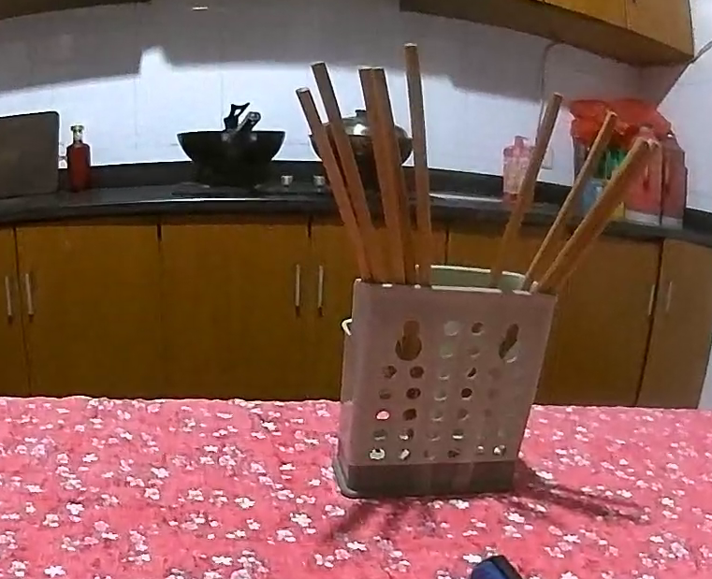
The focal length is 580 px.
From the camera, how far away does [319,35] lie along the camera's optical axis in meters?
1.93

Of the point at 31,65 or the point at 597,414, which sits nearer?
the point at 597,414

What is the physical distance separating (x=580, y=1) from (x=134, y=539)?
2096mm

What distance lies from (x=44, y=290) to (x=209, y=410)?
109.0 centimetres

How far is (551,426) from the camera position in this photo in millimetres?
510

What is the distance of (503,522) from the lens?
34.7 centimetres

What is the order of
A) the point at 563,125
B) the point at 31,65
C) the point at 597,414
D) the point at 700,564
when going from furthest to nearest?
the point at 563,125, the point at 31,65, the point at 597,414, the point at 700,564

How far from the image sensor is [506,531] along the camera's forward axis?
335 mm

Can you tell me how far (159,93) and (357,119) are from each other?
695mm

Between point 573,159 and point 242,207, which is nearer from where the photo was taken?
point 242,207

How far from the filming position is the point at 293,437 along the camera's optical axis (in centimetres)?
43.6

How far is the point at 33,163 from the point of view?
1.72 metres

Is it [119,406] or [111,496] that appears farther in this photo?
[119,406]

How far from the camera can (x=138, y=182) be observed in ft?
6.09

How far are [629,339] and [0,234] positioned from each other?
190.1 centimetres

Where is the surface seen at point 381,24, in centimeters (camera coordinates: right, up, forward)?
(13.4, 97.4, 197.3)

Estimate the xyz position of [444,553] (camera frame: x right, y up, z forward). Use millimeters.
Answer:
(57, -148, 307)

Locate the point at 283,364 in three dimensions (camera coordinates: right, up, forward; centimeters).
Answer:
(-19.1, -19.9, 152.3)

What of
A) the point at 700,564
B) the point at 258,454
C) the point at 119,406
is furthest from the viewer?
the point at 119,406

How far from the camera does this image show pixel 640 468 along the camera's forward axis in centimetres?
43.8

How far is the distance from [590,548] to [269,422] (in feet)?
0.88

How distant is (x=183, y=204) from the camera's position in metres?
1.38

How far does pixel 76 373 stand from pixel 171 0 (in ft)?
4.35
